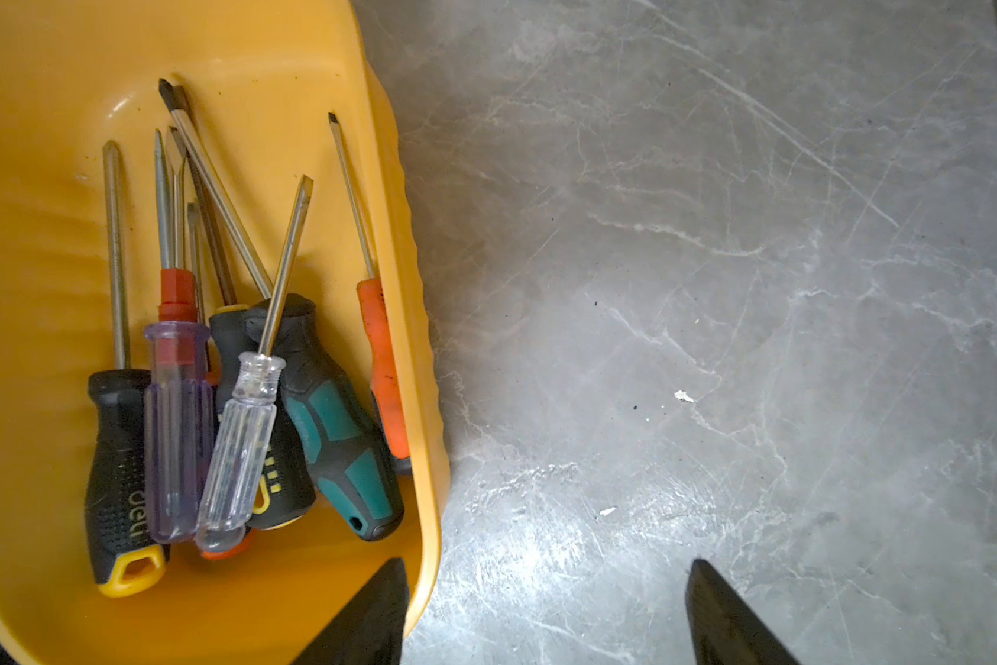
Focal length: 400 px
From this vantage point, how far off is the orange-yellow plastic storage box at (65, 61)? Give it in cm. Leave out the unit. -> 17.5
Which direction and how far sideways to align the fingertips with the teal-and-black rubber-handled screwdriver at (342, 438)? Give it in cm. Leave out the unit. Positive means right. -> -8.5
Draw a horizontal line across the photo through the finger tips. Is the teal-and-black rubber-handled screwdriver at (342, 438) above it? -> yes
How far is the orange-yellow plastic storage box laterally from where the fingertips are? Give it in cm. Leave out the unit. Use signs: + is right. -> -20.8
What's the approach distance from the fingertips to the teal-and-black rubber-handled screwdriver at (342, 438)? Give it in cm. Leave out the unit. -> 7.6
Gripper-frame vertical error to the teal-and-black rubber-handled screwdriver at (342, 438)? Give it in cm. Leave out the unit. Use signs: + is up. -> -2.0
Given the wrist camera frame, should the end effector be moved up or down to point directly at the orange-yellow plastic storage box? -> up
